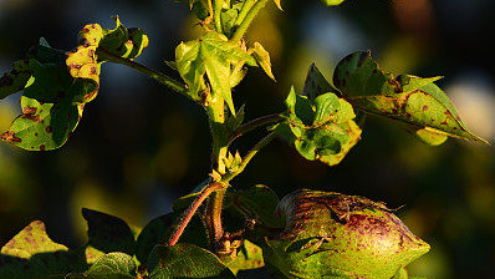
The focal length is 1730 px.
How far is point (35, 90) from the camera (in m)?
0.429
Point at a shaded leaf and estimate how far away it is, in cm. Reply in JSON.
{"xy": [399, 99], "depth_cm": 41.9}
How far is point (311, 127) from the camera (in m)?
0.412
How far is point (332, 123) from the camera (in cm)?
41.2
